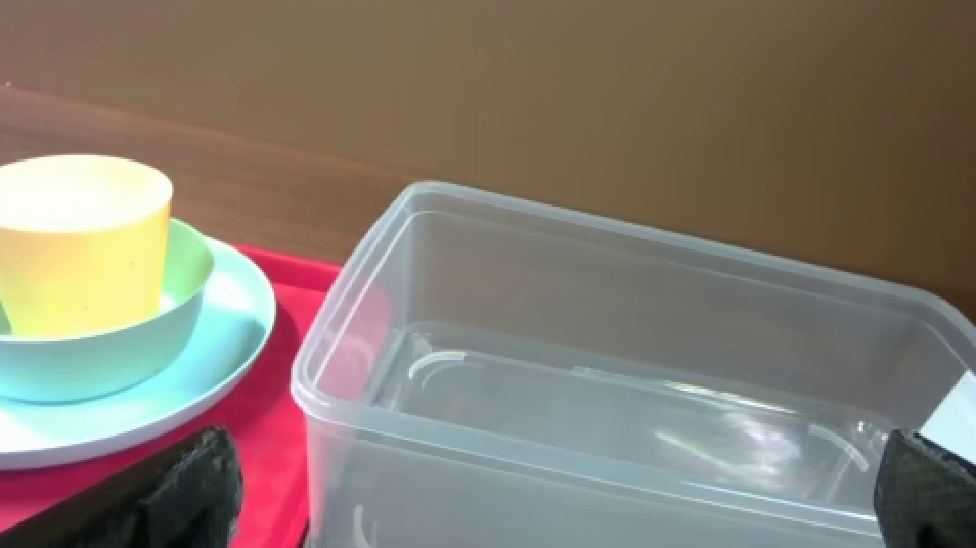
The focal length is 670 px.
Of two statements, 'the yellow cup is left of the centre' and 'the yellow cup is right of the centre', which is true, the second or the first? The first.
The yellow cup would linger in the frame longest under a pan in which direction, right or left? Left.
